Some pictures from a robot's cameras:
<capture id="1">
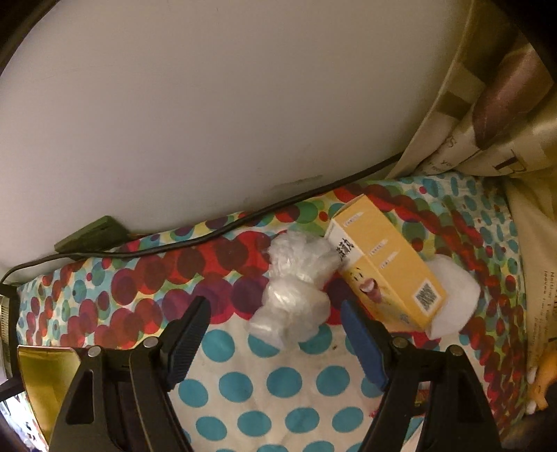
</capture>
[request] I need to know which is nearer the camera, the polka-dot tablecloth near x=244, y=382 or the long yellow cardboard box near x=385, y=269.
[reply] The long yellow cardboard box.
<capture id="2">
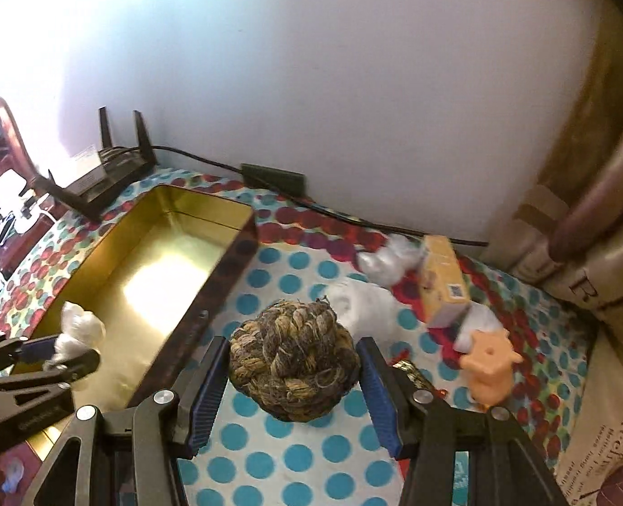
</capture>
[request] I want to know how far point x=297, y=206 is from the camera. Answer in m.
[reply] 0.372 meters.
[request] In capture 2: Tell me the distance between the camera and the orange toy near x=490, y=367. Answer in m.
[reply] 0.176 meters.
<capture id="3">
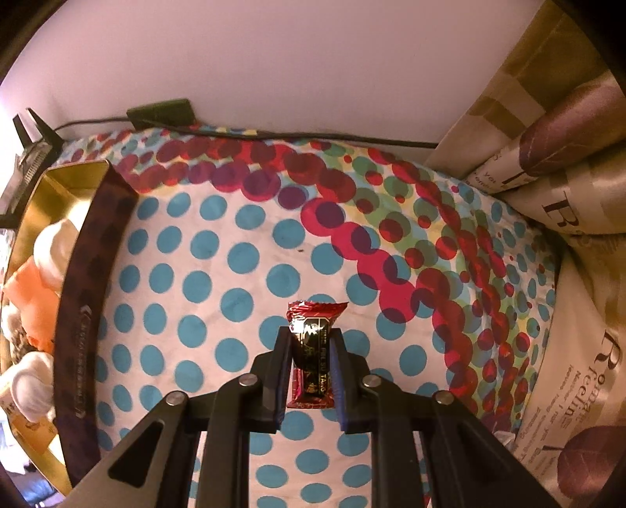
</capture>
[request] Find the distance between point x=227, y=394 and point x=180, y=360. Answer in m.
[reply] 0.108 meters.
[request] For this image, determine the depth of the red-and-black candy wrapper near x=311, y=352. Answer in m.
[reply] 0.113 meters.
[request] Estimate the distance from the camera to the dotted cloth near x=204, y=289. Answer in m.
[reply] 0.165 meters.
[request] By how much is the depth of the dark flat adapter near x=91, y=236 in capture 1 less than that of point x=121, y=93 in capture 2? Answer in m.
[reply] 0.204 meters.
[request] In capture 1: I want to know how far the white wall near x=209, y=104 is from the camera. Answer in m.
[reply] 0.098 meters.
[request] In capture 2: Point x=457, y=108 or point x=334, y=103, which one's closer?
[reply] Point x=457, y=108.
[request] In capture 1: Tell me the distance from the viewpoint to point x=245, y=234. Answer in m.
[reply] 0.166 meters.
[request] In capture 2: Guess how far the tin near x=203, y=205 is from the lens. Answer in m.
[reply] 0.317 meters.
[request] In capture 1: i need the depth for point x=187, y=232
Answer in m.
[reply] 0.169 meters.
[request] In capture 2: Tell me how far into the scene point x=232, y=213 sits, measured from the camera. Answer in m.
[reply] 0.311 meters.
